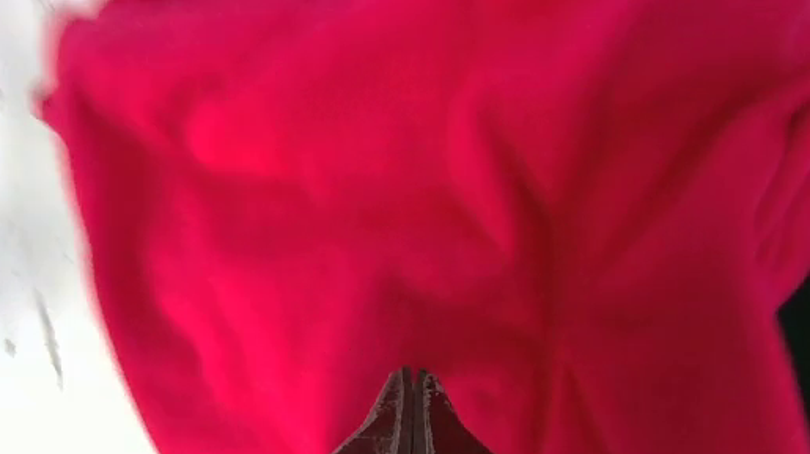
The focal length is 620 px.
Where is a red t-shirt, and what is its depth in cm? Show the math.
Pixel: (444, 192)
Edges: (92, 291), (784, 300)
Size in pixels = sqrt((784 - 92)^2 + (300 - 291)^2) = 692 px
Physical size ≈ 17.6 cm
Distance = focal length * physical size / size in pixels = 620 * 17.6 / 692 = 15.8 cm
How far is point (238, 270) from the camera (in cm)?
16.2
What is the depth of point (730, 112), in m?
0.126
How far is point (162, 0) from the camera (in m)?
0.175
